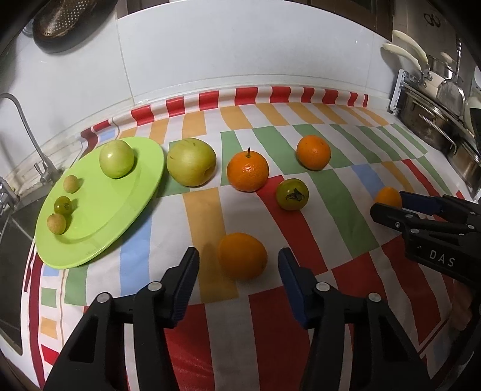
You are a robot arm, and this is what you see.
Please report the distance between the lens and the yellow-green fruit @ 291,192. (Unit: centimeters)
approx. 15.0 centimeters

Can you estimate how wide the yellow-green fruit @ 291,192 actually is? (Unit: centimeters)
approx. 2.9 centimeters

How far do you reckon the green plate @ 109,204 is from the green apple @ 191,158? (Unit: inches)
approx. 4.5 inches

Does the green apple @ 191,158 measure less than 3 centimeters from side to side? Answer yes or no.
no

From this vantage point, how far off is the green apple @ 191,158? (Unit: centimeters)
approx. 16.1 centimeters

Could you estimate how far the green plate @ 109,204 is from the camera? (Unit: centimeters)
approx. 17.5 centimeters

